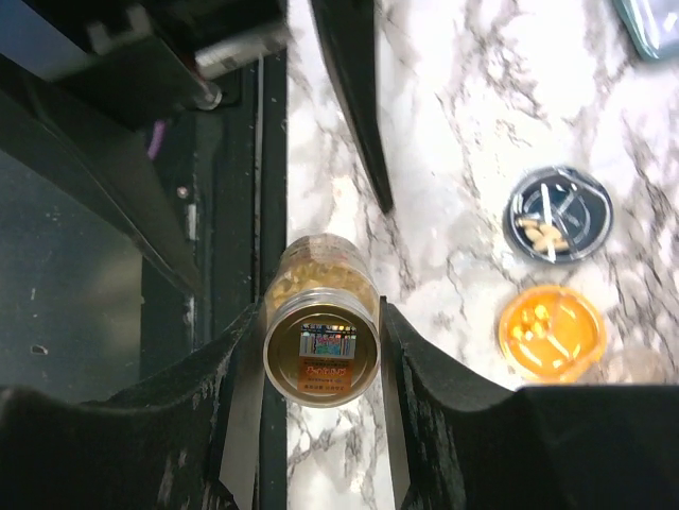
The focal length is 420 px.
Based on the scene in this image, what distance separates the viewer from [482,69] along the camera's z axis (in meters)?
0.360

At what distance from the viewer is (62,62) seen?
0.456 ft

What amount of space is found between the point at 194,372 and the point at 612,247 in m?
0.340

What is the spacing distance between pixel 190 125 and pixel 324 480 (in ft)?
1.205

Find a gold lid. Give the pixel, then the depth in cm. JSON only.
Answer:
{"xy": [320, 344], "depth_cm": 13.7}

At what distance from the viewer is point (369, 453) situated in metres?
0.358

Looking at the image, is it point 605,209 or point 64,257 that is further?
point 64,257

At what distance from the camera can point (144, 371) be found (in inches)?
16.52

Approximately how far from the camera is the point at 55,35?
0.461 ft

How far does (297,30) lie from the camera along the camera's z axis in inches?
16.12

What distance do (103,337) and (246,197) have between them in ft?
0.706

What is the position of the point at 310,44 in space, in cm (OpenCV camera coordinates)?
(-3.1, -20.8, 40.5)

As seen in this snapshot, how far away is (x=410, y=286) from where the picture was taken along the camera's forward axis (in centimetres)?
36.1

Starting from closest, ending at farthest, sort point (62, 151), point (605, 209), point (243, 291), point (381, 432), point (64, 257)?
point (62, 151), point (605, 209), point (381, 432), point (243, 291), point (64, 257)

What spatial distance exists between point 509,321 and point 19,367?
51.7cm

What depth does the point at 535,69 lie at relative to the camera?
348 mm

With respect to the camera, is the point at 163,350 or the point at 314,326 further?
the point at 163,350

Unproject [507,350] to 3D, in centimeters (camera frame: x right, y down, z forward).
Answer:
(12.8, 7.2, 32.2)

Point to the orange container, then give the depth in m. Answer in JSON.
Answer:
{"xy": [552, 333], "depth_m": 0.322}
